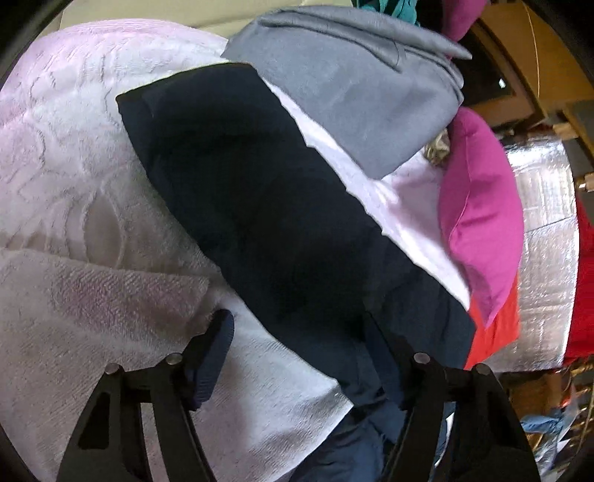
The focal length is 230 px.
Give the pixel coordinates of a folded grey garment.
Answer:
[353, 93]

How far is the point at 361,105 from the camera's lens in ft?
0.671

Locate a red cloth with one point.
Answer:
(498, 334)

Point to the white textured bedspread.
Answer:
[74, 148]

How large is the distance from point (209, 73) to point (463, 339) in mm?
305

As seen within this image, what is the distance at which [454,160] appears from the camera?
0.888ft

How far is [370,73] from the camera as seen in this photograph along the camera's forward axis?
0.616ft

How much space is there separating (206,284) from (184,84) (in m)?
0.121

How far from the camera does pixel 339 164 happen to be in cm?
21.9

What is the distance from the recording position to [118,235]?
0.081 meters

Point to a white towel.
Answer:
[93, 297]

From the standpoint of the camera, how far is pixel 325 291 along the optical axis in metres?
0.114

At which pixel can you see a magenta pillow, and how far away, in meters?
(483, 208), 0.208 meters

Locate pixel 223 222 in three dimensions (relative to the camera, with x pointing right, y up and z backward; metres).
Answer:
(-0.034, 0.015, -0.102)

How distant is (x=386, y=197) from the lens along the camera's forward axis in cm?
30.0

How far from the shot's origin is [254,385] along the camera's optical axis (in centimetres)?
11.0

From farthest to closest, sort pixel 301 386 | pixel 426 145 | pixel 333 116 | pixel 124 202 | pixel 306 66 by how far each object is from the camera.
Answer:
1. pixel 426 145
2. pixel 333 116
3. pixel 306 66
4. pixel 301 386
5. pixel 124 202

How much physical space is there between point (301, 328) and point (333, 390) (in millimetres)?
81

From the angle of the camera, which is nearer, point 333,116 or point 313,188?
point 313,188

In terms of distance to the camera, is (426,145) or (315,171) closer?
(315,171)

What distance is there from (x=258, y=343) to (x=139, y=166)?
0.116 m

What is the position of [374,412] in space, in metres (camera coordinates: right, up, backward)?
(0.063, -0.129, -0.144)
